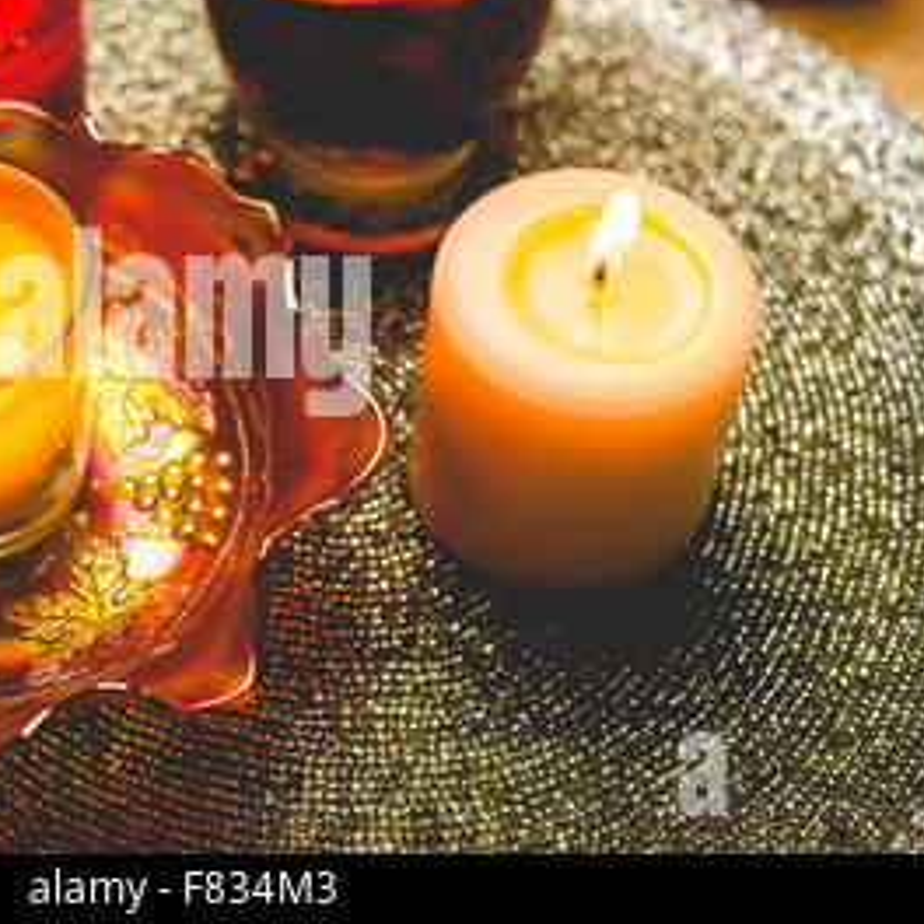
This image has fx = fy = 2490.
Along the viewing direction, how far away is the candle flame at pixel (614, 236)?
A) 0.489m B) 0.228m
A
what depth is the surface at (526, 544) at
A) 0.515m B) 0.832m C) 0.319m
A
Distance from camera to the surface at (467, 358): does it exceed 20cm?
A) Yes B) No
A
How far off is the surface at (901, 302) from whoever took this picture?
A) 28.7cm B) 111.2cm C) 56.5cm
C
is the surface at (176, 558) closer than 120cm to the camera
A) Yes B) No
A
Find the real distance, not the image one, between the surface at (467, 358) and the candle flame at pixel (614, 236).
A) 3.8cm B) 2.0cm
A
